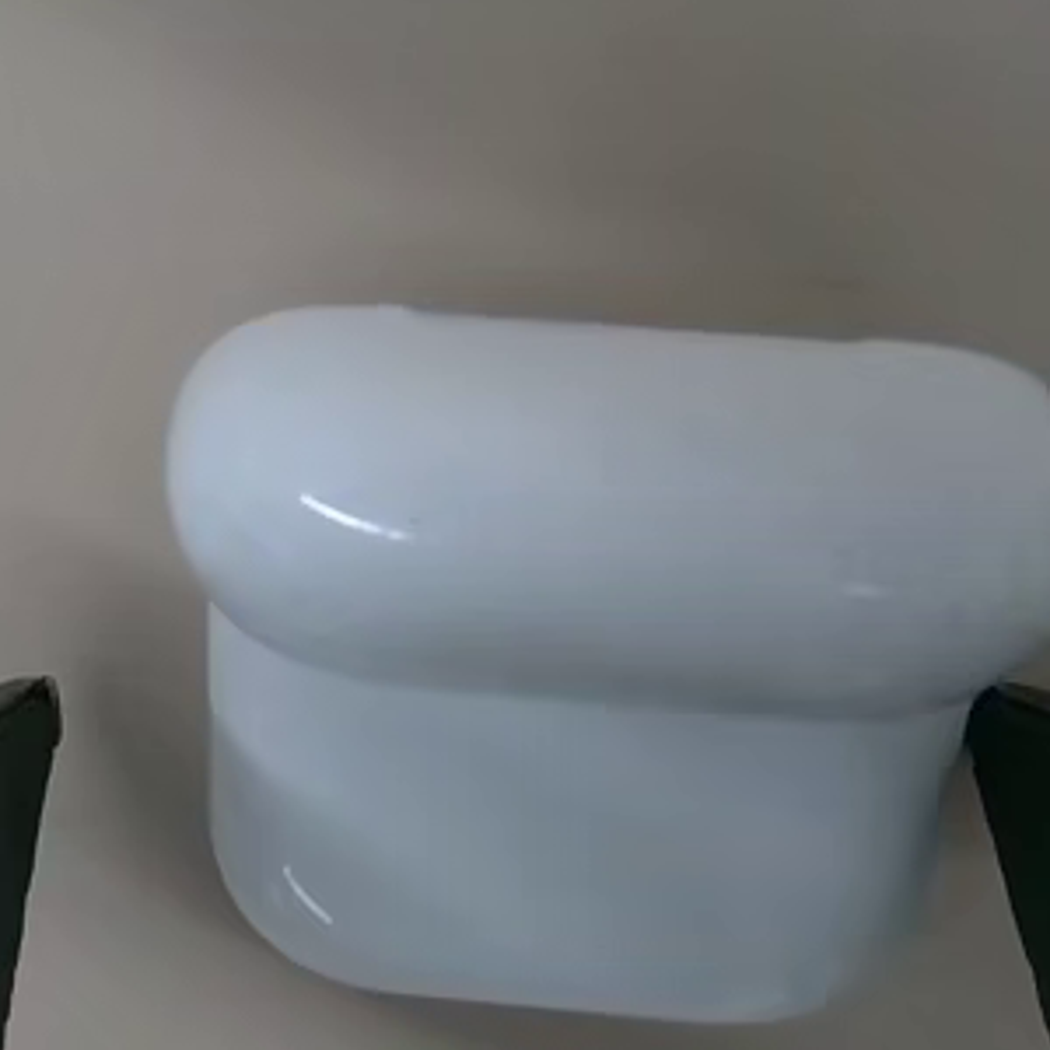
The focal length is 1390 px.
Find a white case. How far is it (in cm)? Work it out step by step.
Position in the image: (624, 673)
Opposite edges: (209, 644), (977, 694)
Span in the image = sqrt((977 - 209)^2 + (694 - 644)^2) = 770 px
True span ≈ 4.7 cm
Depth = focal length * true span / span in the image = 1390 * 4.7 / 770 = 8.5 cm
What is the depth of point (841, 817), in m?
0.088
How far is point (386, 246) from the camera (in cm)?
8.9
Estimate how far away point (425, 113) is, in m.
0.087
